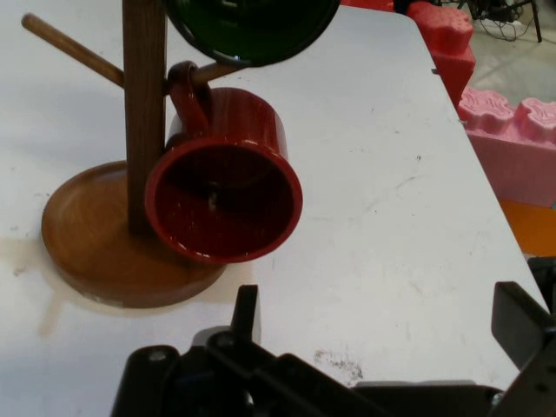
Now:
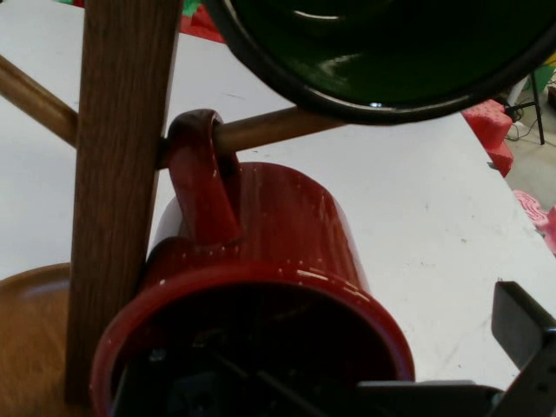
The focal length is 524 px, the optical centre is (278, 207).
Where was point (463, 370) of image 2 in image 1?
[378, 213]
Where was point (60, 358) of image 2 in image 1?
[122, 212]
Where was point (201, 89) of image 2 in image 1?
hidden
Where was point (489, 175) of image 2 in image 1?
[431, 80]
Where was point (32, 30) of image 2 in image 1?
out of view
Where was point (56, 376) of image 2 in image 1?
[122, 221]
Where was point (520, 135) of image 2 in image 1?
[518, 35]
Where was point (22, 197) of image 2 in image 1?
[77, 124]
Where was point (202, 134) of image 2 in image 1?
[184, 75]
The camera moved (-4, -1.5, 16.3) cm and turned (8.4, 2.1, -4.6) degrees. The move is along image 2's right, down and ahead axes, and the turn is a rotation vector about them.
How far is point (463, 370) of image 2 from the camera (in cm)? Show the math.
Match in image 1: (378, 213)
Lens distortion: small
Without the rotation = (378, 213) rotated by (-8.4, -2.1, 4.6) degrees = (356, 298)
Parallax in x = 356 - 463 = -107 px
Pixels from centre = 356 - 278 = 78 px
Depth = (focal length * move right - pixels from centre * move ahead) / parallax = (524 * (-4) - 78 * 16.3) / (-107) = (-2096 - 1271.4) / (-107) = -3367.4 / (-107) = 31.5 cm
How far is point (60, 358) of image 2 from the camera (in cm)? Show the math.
Match in image 1: (122, 212)
Lens distortion: small
Without the rotation = (122, 212) rotated by (-8.4, -2.1, 4.6) degrees = (96, 276)
Parallax in y = 276 - 358 = -82 px
Pixels from centre = 276 - 207 = 69 px
Depth = (focal length * move down - pixels from centre * move ahead) / parallax = (524 * (-1.5) - 69 * 16.3) / (-82) = (-786 - 1124.7) / (-82) = -1910.7 / (-82) = 23.3 cm
